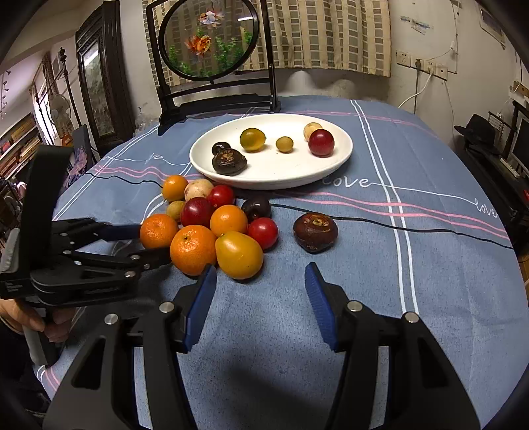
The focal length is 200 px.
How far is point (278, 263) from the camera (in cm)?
17.8
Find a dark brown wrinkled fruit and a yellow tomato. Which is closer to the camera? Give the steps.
Dark brown wrinkled fruit: pixel (314, 230), depth ≈ 17.4 cm
Yellow tomato: pixel (239, 254), depth ≈ 15.1 cm
Compare the depths: 15.1 < 17.4
Answer: yellow tomato
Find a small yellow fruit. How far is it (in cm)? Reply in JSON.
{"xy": [175, 208], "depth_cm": 22.5}
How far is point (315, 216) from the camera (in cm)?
19.0
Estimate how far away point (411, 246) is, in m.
0.162
